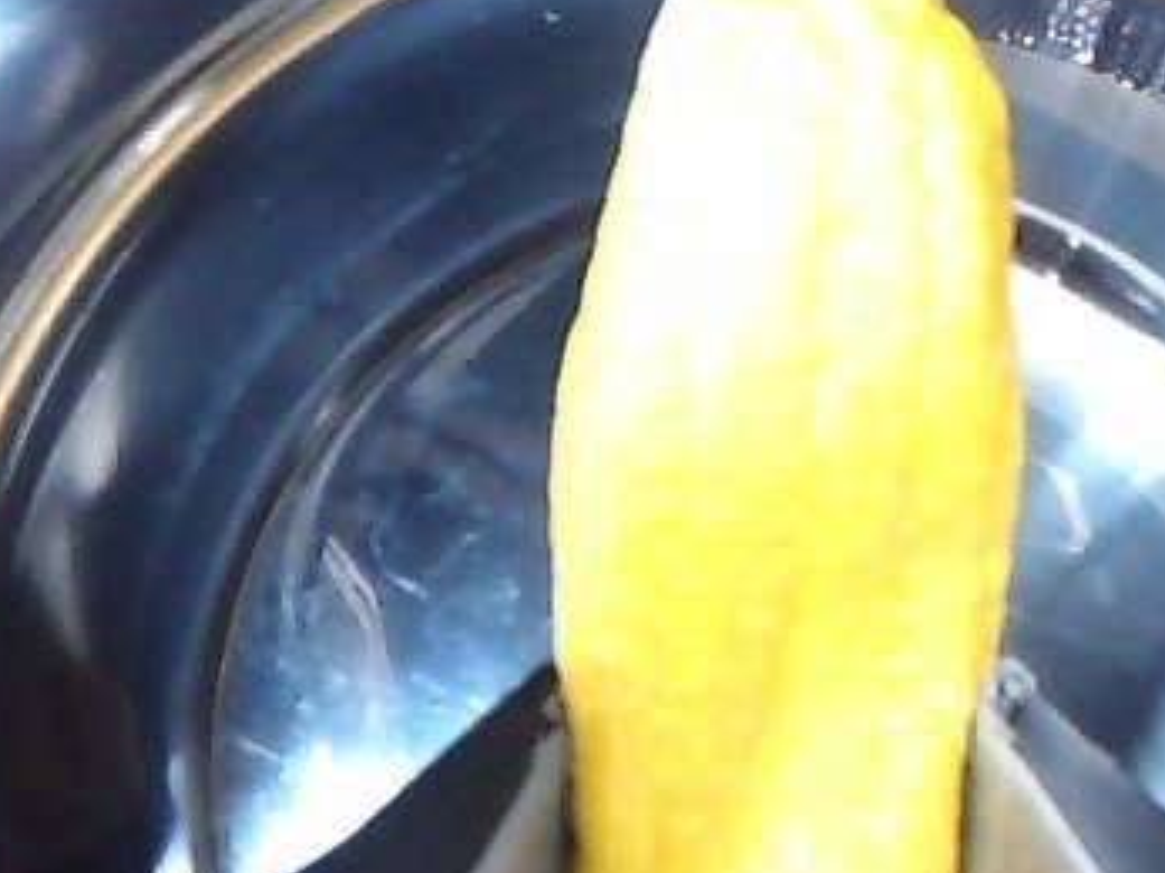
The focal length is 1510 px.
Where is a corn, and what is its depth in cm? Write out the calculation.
Location: (780, 518)
Endpoints: (552, 545), (1008, 573)
Apparent size = √((1008 − 552)² + (573 − 545)²) = 457 px
Actual size ≈ 3.8 cm
Distance = focal length × actual size ÷ apparent size = 1510 × 3.8 ÷ 457 = 12.6 cm
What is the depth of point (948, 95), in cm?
12.5
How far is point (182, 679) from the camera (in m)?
0.18
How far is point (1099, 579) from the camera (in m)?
0.18
